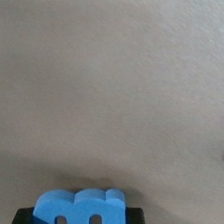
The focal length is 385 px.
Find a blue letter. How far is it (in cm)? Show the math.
Pixel: (79, 218)
Endpoints: (33, 221), (125, 219)
Apparent size = √((125 - 33)² + (221 - 219)²) = 92 px
Physical size ≈ 3.5 cm
Distance = focal length × physical size / apparent size = 385 × 3.5 / 92 = 14.6 cm
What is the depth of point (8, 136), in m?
0.157
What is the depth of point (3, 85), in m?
0.153
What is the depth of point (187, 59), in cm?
15.1
